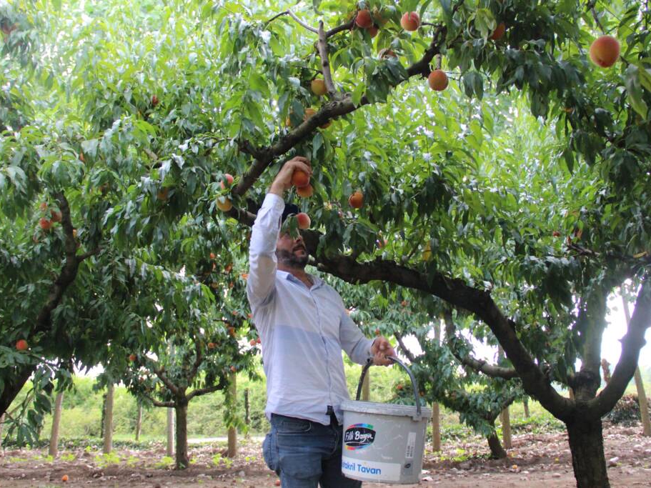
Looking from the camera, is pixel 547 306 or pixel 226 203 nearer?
pixel 226 203

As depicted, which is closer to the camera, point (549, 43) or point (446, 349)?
point (549, 43)

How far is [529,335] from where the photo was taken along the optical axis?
212 inches

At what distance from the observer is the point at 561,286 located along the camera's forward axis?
3960 mm

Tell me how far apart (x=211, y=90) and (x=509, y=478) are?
6.31 m

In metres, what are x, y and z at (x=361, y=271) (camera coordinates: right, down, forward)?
(0.25, 0.19, 4.10)

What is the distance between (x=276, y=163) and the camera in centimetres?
321

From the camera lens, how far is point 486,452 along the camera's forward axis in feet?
35.1

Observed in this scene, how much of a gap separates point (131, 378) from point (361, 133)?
7616mm

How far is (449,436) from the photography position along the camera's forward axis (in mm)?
14716

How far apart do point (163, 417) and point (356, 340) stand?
17887mm

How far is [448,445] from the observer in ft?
44.1

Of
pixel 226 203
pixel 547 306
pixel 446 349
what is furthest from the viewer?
pixel 446 349

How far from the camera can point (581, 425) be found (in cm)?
478

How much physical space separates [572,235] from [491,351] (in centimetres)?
425

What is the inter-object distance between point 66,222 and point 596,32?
4.27 m

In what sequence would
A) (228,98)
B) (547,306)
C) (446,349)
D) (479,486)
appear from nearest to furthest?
(228,98)
(547,306)
(479,486)
(446,349)

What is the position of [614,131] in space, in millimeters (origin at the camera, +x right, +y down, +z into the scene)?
(1518, -592, 3190)

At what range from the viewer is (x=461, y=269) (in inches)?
198

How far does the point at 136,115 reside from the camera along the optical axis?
4.19 metres

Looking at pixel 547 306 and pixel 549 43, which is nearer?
pixel 549 43

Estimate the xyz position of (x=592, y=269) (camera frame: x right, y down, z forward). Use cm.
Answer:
(195, 18, 445)

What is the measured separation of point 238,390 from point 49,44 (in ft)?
47.6
